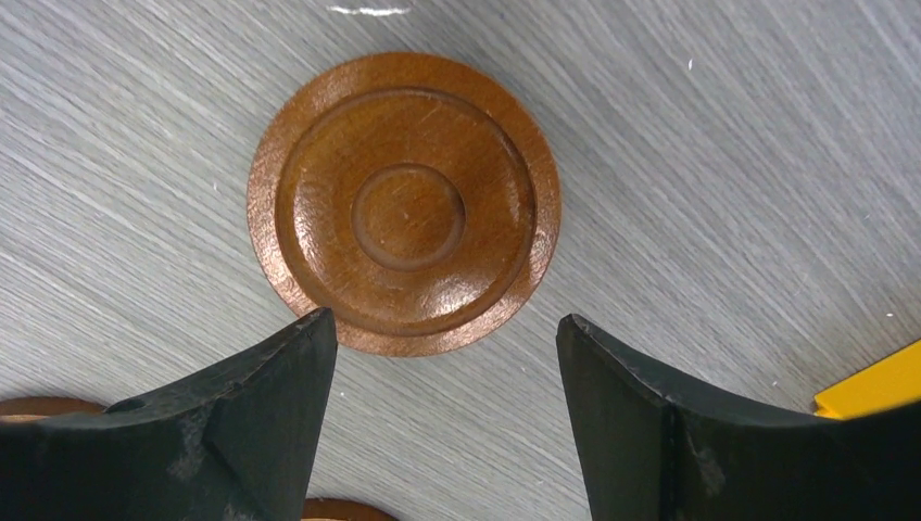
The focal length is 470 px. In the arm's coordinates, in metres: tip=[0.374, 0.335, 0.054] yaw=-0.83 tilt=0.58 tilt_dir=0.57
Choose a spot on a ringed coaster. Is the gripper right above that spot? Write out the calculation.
Ringed coaster: at (404, 192)
Spot straight below the gripper: (437, 289)
Error right in the picture ≈ -0.011 m
Error up in the picture ≈ 0.037 m
Picture right, in the arm's axes = (cos(yaw), sin(yaw)) = (cos(-0.83), sin(-0.83)) = (0.675, -0.738)
Picture up, in the arm's axes = (-sin(yaw), cos(yaw)) = (0.738, 0.675)
Move = error right × picture right + error up × picture up = -0.011 × (0.675, -0.738) + 0.037 × (0.738, 0.675) = (0.020, 0.033) m
New position = tip + move = (0.374, 0.335) + (0.020, 0.033) = (0.394, 0.368) m
Length of the move = √(0.020² + 0.033²) = 0.039 m
Lined up (within 0.02 m)? 0.039 ≥ 0.02, so no
